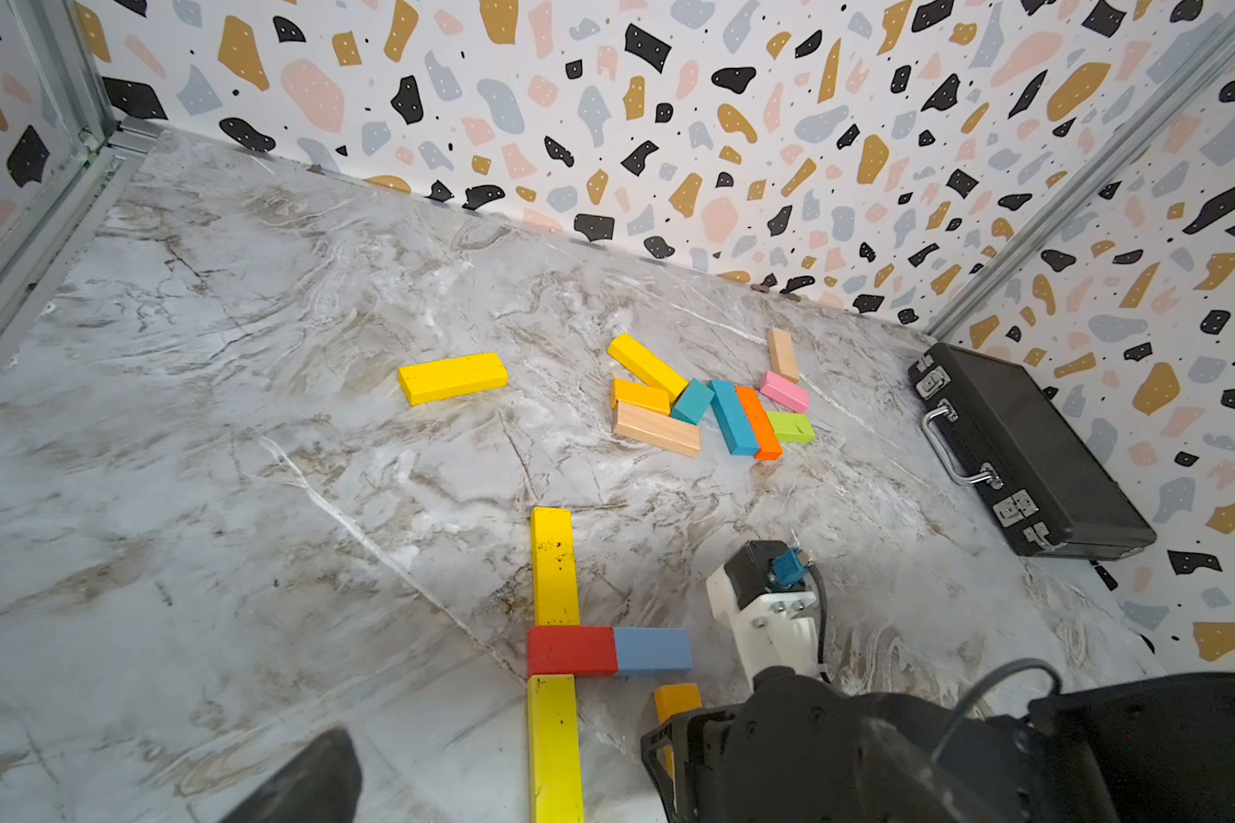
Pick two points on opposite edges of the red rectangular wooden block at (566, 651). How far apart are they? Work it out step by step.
Physical span: about 6.2 cm
Opposite edges: (527, 651), (616, 651)
Apparent span = 616 - 527 = 89 px
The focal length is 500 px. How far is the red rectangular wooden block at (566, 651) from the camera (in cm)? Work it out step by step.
Depth = focal length * physical span / apparent span = 500 * 6.2 / 89 = 34.8 cm
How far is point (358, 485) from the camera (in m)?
0.368
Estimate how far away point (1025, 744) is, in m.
0.155
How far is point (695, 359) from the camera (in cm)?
59.8
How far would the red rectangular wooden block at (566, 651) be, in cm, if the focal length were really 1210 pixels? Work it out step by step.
Depth = focal length * physical span / apparent span = 1210 * 6.2 / 89 = 84.3 cm
